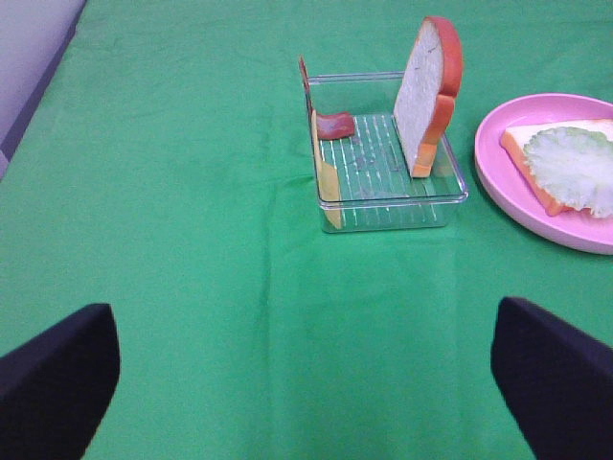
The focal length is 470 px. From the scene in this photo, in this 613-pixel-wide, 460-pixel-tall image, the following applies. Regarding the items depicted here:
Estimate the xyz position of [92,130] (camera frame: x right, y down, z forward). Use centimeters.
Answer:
(-24.0, -8.8, 53.8)

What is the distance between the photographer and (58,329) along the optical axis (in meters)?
0.100

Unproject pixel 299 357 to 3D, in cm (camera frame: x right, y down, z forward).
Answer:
(-0.4, 11.6, 36.8)

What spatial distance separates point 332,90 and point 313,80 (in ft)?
0.082

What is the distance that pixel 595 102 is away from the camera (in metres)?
0.522

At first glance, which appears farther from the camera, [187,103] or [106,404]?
[187,103]

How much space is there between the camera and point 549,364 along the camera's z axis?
0.322 feet

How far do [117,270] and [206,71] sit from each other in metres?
0.306

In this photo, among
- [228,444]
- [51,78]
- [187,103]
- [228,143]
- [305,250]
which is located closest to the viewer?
[228,444]

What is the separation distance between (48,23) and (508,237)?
639mm

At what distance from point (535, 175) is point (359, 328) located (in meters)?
0.228

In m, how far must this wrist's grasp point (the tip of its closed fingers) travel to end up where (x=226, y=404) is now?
0.257

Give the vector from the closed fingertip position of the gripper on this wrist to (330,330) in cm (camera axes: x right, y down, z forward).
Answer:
(2.1, 6.6, 26.2)

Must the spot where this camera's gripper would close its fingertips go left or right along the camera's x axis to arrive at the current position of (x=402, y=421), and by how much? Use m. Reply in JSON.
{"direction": "right", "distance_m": 0.070}

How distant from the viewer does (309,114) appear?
50.4 cm

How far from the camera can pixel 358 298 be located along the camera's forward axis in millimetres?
401

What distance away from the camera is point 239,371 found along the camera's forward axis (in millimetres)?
361

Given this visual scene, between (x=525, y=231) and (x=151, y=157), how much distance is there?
0.385 m

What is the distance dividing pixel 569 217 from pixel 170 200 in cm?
38.4

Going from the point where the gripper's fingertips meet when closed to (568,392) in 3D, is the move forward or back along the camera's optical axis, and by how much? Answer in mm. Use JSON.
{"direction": "back", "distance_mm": 29}

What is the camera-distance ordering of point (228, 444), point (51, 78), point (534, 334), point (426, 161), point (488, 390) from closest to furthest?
point (534, 334) < point (228, 444) < point (488, 390) < point (426, 161) < point (51, 78)

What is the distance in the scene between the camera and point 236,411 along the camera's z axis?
34.2 centimetres

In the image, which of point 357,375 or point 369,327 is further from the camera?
point 369,327

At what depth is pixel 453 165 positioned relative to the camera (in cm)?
44.1

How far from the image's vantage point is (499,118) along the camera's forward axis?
51.9 cm

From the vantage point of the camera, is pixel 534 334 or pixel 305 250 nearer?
pixel 534 334

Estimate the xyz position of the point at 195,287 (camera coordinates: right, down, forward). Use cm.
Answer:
(-9.4, 6.8, 40.7)
